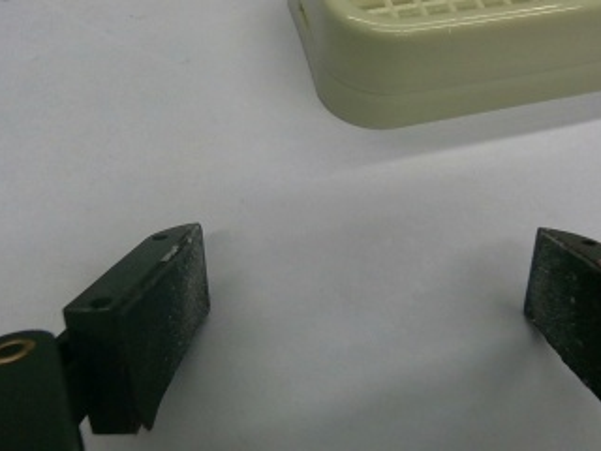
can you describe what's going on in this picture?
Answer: two dark gripper fingers reach in from the left and right over a plain, pale surface. at the top right there's part of a glossy, pale yellowish-green plastic object with rounded corners and a grid pattern on top.
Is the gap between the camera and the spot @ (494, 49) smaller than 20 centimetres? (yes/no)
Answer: yes
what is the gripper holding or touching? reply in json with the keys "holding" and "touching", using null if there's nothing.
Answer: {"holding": null, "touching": null}
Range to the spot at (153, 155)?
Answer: 12.6 centimetres
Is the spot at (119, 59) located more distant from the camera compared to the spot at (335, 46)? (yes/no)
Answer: yes
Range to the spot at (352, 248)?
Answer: 10.9 centimetres
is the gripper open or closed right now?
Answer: open, with a wide gap
